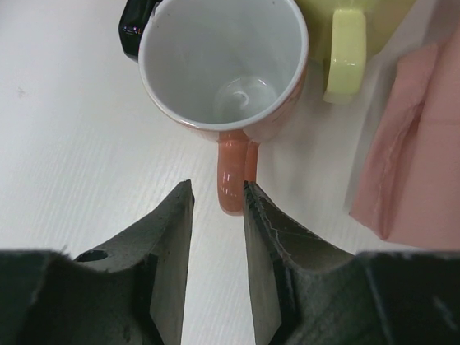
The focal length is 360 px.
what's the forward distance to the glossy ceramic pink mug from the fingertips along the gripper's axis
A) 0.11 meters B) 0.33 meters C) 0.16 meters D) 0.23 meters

A)

